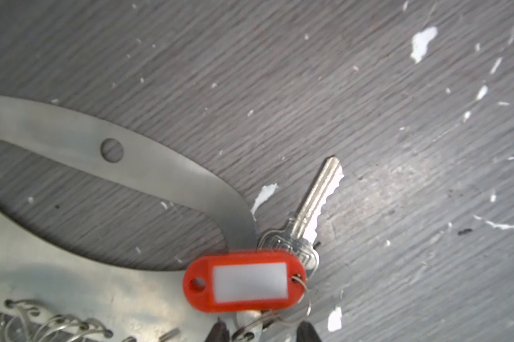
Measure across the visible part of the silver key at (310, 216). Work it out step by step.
Physical size: about 3.7 cm
Opposite edges: (289, 251), (341, 166)
Apparent size = sqrt((341 - 289)^2 + (251 - 166)^2) = 100 px
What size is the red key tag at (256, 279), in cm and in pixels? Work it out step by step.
Physical size: about 5.0 cm
Opposite edges: (183, 284), (306, 277)
Apparent size = sqrt((306 - 183)^2 + (284 - 277)^2) = 123 px
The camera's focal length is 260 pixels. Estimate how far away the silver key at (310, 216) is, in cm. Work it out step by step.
Depth = focal length * physical size / apparent size = 260 * 3.7 / 100 = 9.6 cm
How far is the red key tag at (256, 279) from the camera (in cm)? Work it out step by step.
Depth = focal length * physical size / apparent size = 260 * 5.0 / 123 = 10.6 cm
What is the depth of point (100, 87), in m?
0.089
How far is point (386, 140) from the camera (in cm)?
9.5
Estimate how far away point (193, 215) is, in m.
0.100
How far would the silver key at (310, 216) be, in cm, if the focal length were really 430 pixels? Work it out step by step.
Depth = focal length * physical size / apparent size = 430 * 3.7 / 100 = 15.9 cm
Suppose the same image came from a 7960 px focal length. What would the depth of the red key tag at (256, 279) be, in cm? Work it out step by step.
Depth = focal length * physical size / apparent size = 7960 * 5.0 / 123 = 323.6 cm
